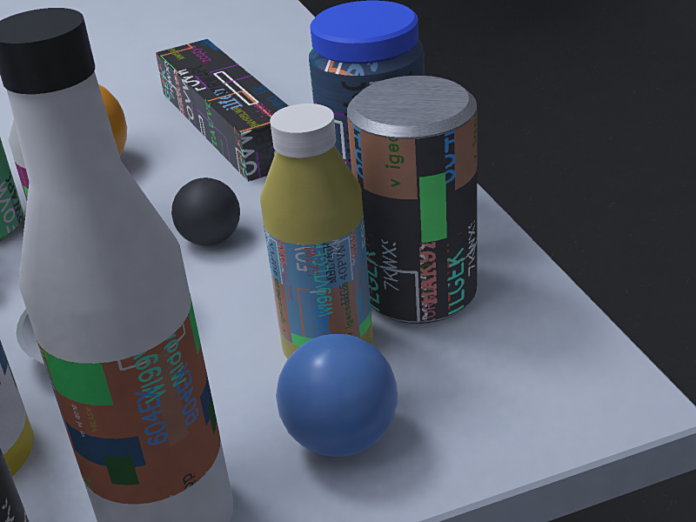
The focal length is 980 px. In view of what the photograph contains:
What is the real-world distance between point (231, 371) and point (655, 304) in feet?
3.828

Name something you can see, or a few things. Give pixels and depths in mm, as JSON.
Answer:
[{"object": "ball", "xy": [337, 395], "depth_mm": 428}, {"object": "bottle", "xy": [314, 231], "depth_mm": 463}, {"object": "can", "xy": [417, 195], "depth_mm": 488}]

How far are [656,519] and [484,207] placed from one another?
28.76 inches

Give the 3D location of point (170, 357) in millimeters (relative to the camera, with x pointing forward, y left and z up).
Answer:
(365, 67, -36)

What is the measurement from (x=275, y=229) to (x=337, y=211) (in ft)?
0.105

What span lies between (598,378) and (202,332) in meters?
0.216

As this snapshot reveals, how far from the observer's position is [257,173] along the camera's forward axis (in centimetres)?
68.3

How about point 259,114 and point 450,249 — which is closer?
point 450,249

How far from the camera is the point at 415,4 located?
8.892 feet

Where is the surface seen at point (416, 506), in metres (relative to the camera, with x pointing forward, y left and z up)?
(0.434, -0.030, -0.109)

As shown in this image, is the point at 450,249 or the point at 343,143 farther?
the point at 343,143

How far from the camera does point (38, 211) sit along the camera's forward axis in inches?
13.12

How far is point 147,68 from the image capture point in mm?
864

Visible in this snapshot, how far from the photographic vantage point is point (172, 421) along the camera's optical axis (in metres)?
0.378

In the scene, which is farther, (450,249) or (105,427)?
(450,249)

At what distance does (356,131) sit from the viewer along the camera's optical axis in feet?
1.594

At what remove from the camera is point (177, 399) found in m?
0.376

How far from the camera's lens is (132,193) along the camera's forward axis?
343 mm
